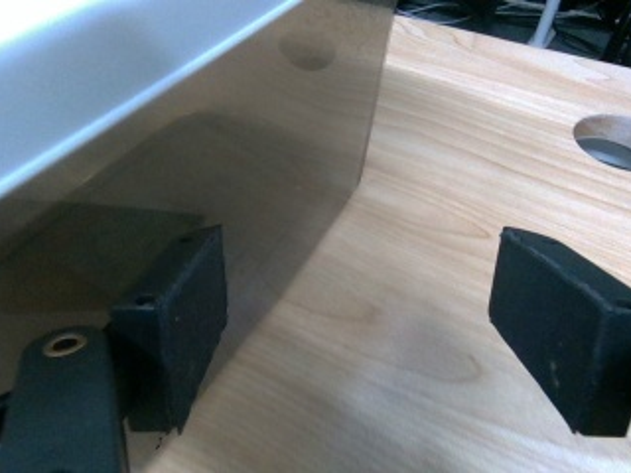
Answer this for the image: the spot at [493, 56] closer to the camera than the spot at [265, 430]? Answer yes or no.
No.
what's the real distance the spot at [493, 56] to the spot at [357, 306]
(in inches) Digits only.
8.8
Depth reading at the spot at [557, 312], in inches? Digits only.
3.1
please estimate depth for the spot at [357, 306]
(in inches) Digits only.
6.7
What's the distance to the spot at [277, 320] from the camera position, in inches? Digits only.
6.6
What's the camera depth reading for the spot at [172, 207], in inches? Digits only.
3.3
